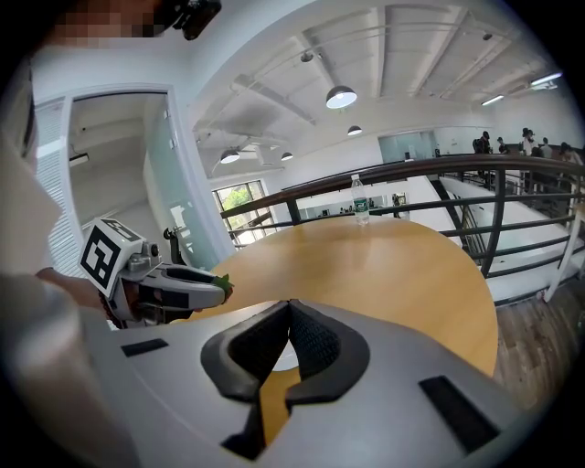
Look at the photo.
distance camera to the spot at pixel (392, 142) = 177 inches
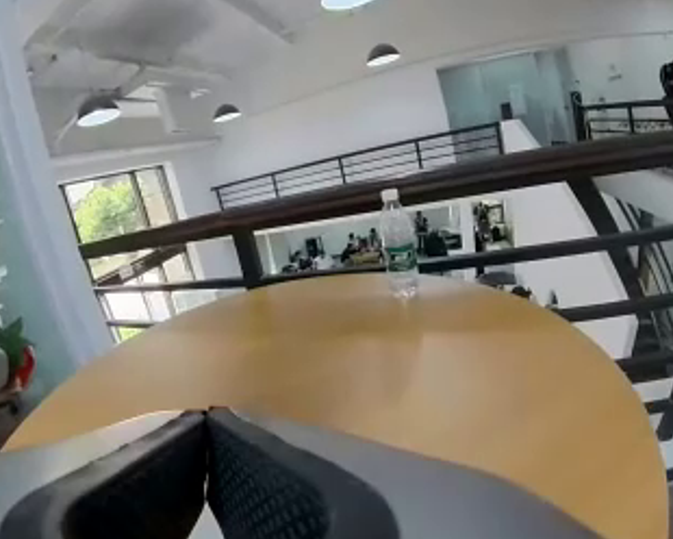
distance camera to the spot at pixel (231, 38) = 179 inches
